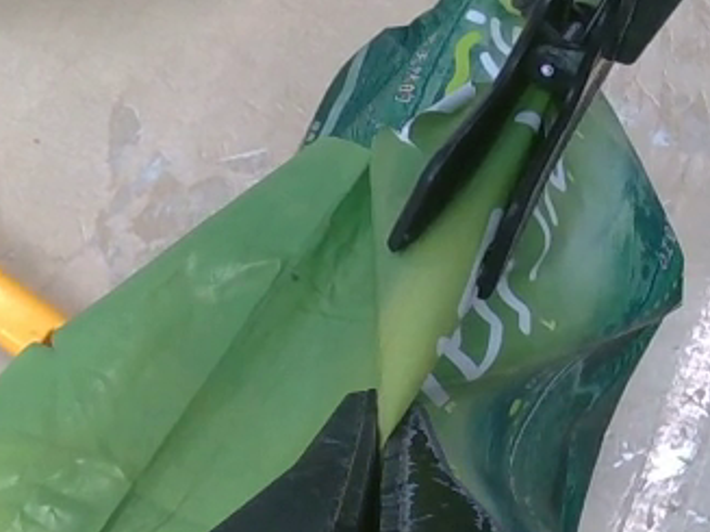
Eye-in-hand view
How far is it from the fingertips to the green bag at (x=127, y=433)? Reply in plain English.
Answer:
It measures 50 mm.
